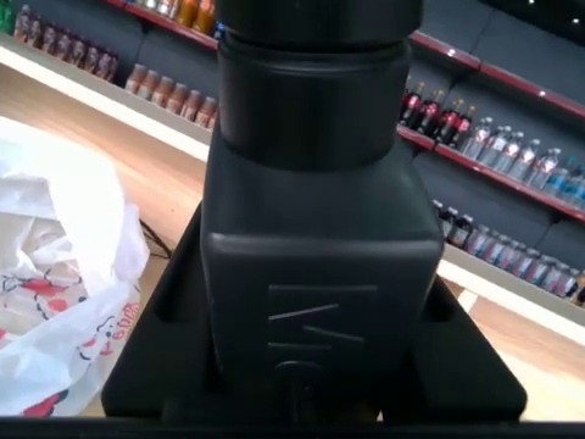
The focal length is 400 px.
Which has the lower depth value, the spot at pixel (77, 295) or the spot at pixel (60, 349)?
the spot at pixel (60, 349)
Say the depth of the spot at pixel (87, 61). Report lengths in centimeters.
roughly 163.4 centimeters
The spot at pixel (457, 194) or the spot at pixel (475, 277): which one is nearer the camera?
the spot at pixel (475, 277)
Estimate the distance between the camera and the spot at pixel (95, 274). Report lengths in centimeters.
roughly 37.5 centimeters
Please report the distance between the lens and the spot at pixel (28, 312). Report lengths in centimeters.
roughly 34.1 centimeters
